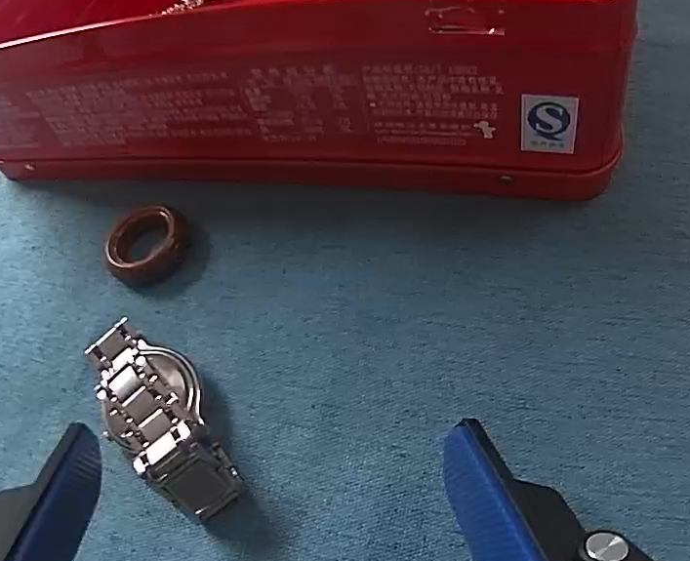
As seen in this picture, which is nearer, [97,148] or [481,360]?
[481,360]

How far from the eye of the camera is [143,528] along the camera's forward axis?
0.137m

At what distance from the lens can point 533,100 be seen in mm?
139

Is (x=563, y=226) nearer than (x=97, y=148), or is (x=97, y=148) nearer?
(x=563, y=226)

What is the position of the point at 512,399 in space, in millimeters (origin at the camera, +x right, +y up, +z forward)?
(41, -28, 139)

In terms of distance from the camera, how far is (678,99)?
0.178m

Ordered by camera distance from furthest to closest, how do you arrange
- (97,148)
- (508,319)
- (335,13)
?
(97,148), (508,319), (335,13)

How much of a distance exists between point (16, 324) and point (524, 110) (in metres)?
0.170

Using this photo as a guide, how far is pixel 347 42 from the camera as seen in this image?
13.7 cm

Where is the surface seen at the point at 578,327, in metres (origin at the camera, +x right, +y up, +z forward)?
(0.060, -0.012, 0.145)

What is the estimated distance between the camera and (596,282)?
0.494 feet

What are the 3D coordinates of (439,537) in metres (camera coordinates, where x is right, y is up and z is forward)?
(0.022, -0.057, 0.125)

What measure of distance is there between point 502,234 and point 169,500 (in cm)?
11.2

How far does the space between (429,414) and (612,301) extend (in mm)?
56

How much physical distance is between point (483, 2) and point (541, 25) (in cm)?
1.4

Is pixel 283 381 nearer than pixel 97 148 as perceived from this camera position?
Yes

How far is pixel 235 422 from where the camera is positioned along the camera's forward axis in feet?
0.489

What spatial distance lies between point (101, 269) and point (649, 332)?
16.6 cm

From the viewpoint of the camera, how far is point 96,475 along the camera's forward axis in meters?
0.104

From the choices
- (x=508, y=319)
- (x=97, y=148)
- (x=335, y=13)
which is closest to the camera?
(x=335, y=13)

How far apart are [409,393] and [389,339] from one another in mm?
16

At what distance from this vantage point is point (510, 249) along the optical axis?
16.1 cm

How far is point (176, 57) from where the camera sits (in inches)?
5.91
